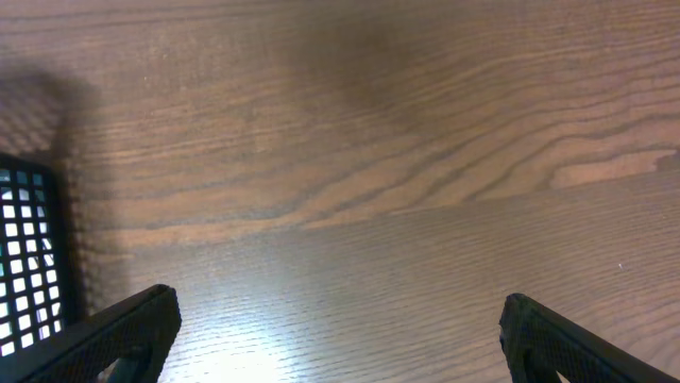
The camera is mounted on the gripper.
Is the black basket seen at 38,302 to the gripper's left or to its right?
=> Left for the black basket seen at 38,302.
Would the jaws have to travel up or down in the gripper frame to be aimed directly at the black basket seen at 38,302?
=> Move the gripper down.
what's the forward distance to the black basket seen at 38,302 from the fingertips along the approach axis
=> Around 11.3 cm forward.
